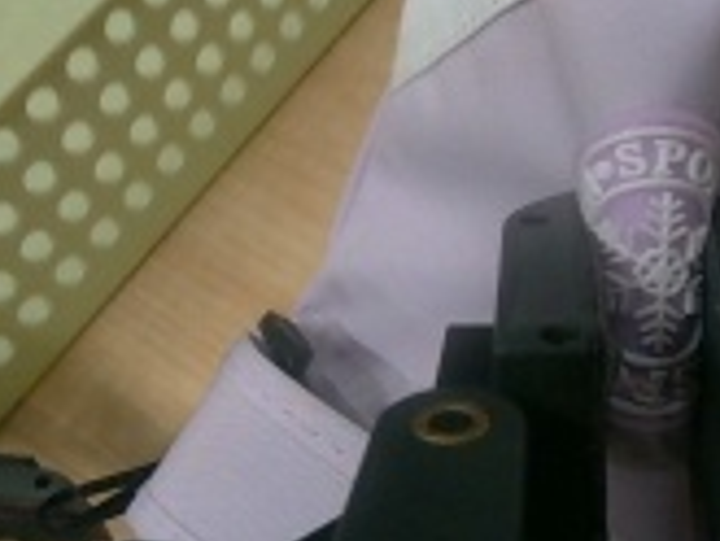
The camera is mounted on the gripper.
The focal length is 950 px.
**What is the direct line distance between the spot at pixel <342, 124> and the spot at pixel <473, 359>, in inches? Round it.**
Best guess: 10 inches.

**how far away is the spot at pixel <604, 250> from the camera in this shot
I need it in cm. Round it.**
Estimated at 9 centimeters.

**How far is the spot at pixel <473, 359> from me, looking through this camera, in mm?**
85 millimeters from the camera.

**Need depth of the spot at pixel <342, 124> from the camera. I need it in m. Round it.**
0.32 meters from the camera.

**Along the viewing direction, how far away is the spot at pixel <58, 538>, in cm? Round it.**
The depth is 23 centimeters.

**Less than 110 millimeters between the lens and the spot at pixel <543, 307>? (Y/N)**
Y

